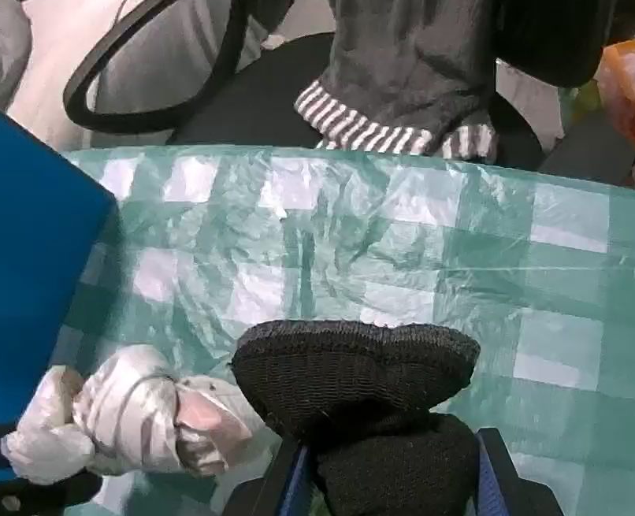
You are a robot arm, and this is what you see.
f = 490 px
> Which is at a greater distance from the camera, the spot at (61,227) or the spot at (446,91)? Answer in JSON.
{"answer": "spot at (446,91)"}
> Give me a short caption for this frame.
Black knit item at gripper jaws
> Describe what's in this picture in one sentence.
A bunched-up black knit fabric item sits at the gripper jaws over a green and white checked plastic tablecloth, with a crumpled whitish bundle to its left and a blue panel at the left edge.
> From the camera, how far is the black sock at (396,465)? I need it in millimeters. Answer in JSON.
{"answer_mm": 97}
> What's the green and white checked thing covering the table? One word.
Tablecloth
